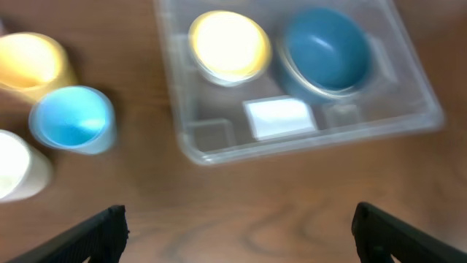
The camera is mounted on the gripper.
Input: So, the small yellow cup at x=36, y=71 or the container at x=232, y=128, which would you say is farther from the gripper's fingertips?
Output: small yellow cup
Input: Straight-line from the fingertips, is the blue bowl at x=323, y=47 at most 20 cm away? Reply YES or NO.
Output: NO
